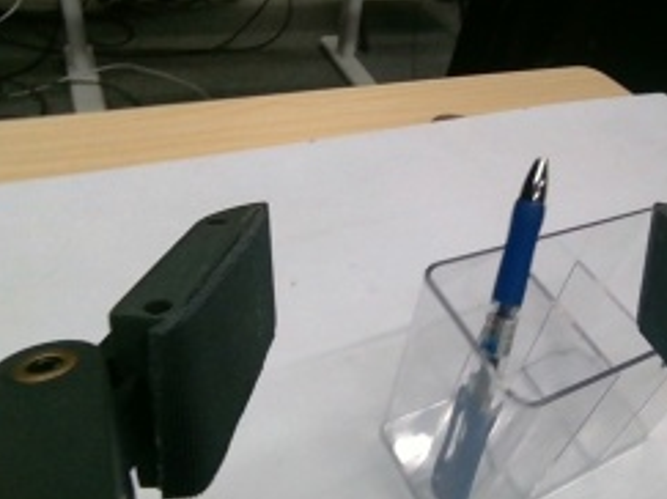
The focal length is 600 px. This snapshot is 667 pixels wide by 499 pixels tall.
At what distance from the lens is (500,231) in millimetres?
380

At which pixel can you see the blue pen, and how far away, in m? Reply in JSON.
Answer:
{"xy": [500, 308], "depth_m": 0.211}

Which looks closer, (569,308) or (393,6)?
(569,308)

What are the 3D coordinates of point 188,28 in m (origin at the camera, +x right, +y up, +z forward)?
(-0.442, 0.686, 1.912)

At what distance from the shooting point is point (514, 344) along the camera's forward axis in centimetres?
21.4

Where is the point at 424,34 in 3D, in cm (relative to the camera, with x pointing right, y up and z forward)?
(32.9, 77.9, 211.3)

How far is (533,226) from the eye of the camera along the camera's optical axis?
20.2 cm

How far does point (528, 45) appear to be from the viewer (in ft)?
4.32

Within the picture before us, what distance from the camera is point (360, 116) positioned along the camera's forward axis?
497 millimetres

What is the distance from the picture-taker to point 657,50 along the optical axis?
42.64 inches

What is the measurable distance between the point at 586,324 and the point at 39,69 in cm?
170.9

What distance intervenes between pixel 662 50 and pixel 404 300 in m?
1.04

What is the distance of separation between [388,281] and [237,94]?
1434 millimetres

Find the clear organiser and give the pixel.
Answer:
[539, 374]

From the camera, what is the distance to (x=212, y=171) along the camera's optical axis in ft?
1.29

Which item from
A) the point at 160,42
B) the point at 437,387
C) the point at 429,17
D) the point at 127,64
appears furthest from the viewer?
the point at 429,17

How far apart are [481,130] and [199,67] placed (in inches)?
56.76

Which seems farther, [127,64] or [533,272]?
[127,64]

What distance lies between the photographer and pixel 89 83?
1.57 m
